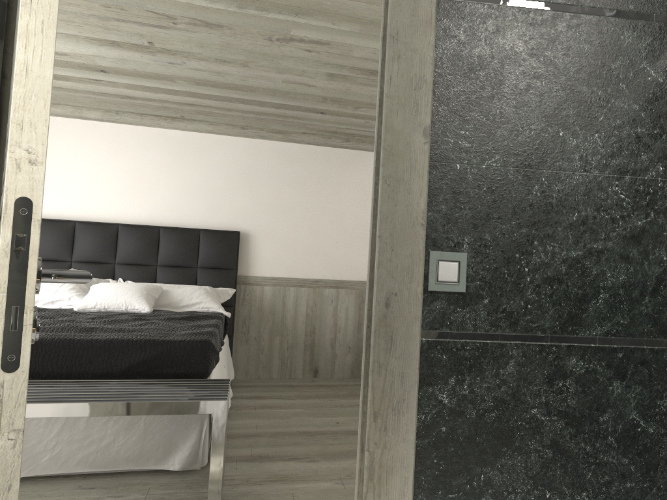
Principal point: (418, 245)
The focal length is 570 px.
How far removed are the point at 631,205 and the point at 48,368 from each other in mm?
3244

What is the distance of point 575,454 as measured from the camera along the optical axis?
6.17ft

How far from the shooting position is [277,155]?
6.51 m

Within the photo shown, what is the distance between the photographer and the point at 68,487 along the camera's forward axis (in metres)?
3.10

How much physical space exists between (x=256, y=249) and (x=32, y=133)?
566 cm

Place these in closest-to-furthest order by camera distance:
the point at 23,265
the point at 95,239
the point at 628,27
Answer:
the point at 23,265 → the point at 628,27 → the point at 95,239

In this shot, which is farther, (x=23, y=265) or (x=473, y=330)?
(x=473, y=330)

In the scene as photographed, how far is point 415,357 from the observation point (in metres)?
1.81

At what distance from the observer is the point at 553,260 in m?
1.90

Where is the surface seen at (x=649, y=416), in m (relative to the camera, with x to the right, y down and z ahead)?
(0.78, 0.58, 1.92)

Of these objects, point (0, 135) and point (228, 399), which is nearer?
point (0, 135)

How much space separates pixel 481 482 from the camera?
184 centimetres

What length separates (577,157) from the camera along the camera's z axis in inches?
75.8

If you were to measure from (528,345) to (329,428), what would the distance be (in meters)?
3.07

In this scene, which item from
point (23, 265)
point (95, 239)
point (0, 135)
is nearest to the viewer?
point (23, 265)

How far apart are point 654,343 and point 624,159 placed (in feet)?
2.08

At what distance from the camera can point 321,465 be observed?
365 cm

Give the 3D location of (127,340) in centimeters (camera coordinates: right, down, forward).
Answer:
(-174, 57, 339)

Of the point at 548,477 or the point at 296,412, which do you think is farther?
the point at 296,412

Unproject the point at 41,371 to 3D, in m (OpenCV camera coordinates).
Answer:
(-2.15, 0.72, 3.24)

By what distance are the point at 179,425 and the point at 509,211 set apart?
8.56 feet

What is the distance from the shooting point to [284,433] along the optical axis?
4323mm

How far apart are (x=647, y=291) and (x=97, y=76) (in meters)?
4.80
